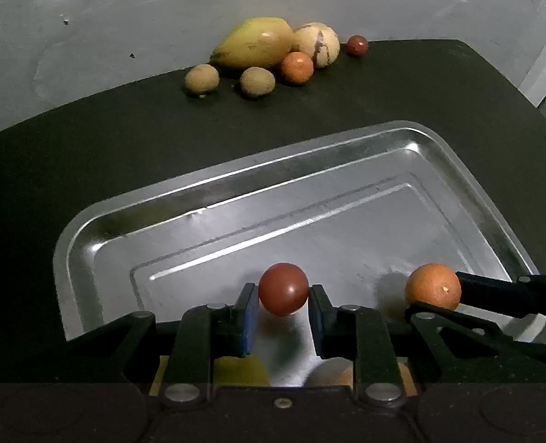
depth from camera for point (242, 151)

25 cm

depth from camera for point (382, 188)

25 cm

depth from camera for point (529, 157)

31 cm

depth from camera for point (150, 419)

5 cm

depth from camera for point (81, 177)

22 cm

depth from camera for point (157, 300)

19 cm

For this image, is point (10, 118) less than 13 cm away from the camera?

No

